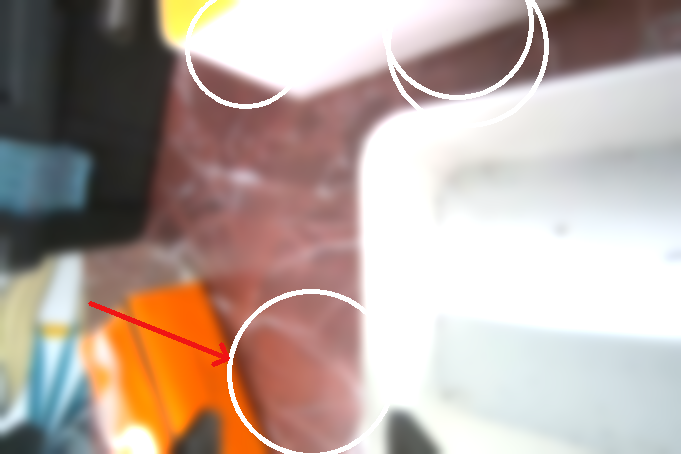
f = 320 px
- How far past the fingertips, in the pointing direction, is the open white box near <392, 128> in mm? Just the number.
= 37
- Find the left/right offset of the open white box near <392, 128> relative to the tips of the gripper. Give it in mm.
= right by 27
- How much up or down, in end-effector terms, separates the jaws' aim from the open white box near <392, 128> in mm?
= up by 74
